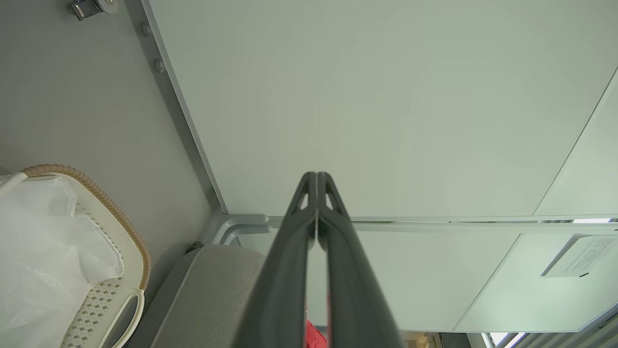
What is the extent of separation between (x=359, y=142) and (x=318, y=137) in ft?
0.41

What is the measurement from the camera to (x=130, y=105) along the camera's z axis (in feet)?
1.97

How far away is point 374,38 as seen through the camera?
538 millimetres

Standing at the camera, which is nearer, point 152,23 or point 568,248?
point 152,23

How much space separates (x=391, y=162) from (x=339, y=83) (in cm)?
28.2

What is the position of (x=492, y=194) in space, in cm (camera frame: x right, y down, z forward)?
(56.6, 3.0, 71.3)

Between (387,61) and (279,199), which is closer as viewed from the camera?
(387,61)

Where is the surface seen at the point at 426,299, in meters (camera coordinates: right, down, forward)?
(0.532, 0.528, 1.062)

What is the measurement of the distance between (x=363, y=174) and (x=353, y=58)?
33.9 centimetres

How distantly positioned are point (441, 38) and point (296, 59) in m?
0.34

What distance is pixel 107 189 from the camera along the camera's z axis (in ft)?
1.73

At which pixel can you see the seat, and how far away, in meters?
(212, 285), 0.656 meters

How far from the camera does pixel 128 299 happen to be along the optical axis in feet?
1.49

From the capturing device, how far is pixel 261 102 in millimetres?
680

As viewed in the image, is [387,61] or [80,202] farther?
[387,61]

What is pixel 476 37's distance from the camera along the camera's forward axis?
19.40 inches

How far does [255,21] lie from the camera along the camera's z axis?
56.7 centimetres

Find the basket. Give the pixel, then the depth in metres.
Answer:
(137,252), 0.460 metres

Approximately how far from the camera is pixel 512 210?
2.448 feet
